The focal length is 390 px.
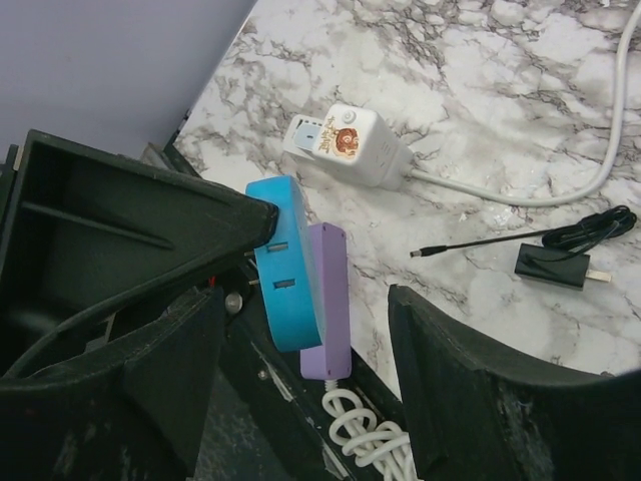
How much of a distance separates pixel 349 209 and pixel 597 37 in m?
0.28

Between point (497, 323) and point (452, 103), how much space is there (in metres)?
0.23

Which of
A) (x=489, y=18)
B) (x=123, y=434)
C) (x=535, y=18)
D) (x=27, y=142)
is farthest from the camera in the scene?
(x=489, y=18)

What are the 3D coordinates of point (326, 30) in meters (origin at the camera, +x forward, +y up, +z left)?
(0.524, 0.286, -0.003)

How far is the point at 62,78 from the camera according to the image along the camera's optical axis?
56.6 cm

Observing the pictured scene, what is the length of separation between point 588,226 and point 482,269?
0.09 m

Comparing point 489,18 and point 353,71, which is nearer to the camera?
point 489,18

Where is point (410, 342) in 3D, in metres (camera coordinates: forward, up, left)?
(0.120, -0.030, -0.026)

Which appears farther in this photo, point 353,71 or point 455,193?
point 353,71

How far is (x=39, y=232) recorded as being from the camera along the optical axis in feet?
0.43

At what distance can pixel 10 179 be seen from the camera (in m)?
0.13

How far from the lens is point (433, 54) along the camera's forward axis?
42.8 cm

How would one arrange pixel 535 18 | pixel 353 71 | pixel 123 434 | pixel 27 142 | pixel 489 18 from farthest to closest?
1. pixel 353 71
2. pixel 489 18
3. pixel 535 18
4. pixel 27 142
5. pixel 123 434

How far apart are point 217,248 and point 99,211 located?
43mm

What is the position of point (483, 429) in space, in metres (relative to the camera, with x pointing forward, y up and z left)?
(0.076, -0.036, -0.031)

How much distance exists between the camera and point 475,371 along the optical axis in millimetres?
77

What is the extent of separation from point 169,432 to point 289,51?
558mm

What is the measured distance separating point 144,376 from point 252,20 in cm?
65.9

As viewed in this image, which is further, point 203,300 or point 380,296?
point 380,296

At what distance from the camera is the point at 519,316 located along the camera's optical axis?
0.34 metres

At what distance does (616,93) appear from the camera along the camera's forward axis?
12.72 inches

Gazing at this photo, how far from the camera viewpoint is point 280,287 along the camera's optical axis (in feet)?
0.44

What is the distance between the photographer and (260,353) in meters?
0.48
